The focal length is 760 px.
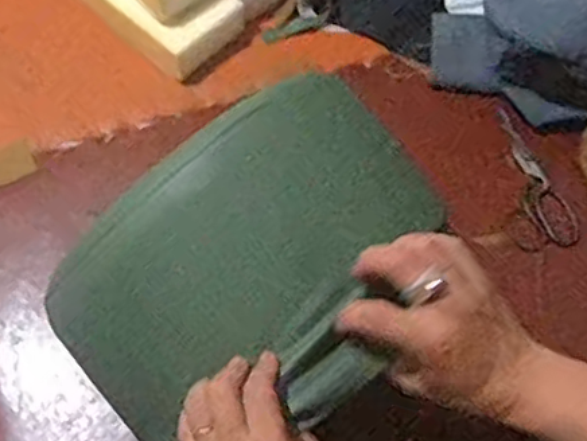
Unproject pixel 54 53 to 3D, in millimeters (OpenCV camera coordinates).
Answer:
(-330, -232, 1031)

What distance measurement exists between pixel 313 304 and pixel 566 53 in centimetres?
45.8

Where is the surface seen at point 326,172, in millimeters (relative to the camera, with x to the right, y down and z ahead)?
(30, -44, 708)

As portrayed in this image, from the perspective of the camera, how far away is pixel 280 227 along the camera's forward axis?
0.712 m

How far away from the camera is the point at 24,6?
105.3 centimetres

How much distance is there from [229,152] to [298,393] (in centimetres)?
22.9

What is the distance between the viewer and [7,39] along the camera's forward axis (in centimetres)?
103.4

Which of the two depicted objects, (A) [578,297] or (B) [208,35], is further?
(B) [208,35]

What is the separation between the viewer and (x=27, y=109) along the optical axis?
99.3 centimetres

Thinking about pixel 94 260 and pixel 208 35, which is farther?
pixel 208 35

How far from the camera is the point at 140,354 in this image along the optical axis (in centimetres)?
67.0

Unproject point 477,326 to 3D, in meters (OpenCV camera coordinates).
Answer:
(0.122, 0.071, 0.514)

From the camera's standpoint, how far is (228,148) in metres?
0.707

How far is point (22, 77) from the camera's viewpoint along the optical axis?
1011mm

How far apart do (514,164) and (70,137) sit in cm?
57.9

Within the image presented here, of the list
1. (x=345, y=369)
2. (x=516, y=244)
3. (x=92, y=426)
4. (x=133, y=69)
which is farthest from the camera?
(x=133, y=69)

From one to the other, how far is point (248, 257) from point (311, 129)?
0.434 feet

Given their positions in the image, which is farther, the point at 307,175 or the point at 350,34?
the point at 350,34

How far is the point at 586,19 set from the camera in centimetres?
92.3

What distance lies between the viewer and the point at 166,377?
671 millimetres

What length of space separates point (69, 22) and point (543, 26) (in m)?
0.619

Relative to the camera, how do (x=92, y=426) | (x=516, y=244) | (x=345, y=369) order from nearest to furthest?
1. (x=345, y=369)
2. (x=92, y=426)
3. (x=516, y=244)

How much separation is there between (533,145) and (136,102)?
0.519 meters
